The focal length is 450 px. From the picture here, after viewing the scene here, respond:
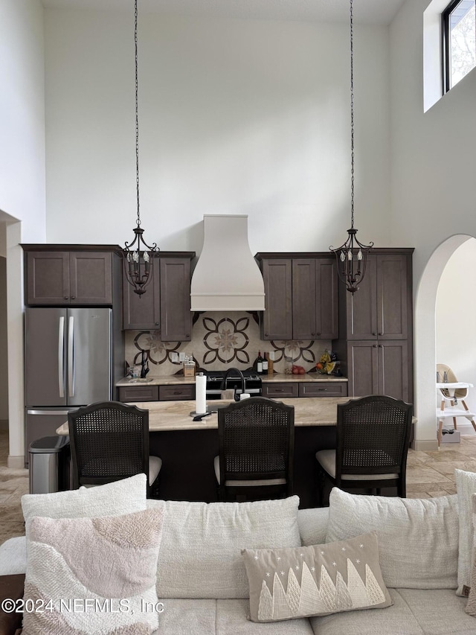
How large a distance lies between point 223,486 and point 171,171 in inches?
167

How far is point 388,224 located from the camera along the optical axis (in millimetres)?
6047

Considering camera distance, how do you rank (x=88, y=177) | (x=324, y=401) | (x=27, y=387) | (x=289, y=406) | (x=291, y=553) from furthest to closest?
(x=88, y=177) → (x=27, y=387) → (x=324, y=401) → (x=289, y=406) → (x=291, y=553)

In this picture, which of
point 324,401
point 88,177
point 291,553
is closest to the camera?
point 291,553

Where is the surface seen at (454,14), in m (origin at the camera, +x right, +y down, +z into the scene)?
(2.33, -3.25, 4.88)

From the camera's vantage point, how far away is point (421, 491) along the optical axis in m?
4.06

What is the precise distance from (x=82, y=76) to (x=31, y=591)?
5823mm

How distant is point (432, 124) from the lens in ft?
16.0

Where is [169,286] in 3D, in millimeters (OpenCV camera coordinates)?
(-822, -368, 5492)

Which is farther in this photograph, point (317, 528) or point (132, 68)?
point (132, 68)

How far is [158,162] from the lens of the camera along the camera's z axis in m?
5.79

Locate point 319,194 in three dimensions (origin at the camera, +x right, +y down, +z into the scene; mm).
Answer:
(1072, -1615, 5984)

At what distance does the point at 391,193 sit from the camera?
6.02 m

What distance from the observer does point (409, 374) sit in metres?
5.41

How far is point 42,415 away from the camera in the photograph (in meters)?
4.81

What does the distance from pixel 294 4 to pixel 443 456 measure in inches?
224

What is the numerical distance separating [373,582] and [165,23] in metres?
6.40

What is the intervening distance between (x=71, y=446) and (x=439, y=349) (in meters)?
5.26

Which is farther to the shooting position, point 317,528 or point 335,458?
point 335,458

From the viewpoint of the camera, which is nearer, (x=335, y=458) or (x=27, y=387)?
(x=335, y=458)

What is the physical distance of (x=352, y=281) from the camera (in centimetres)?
363

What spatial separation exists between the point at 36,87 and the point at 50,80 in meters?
0.40

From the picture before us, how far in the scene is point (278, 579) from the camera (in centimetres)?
174
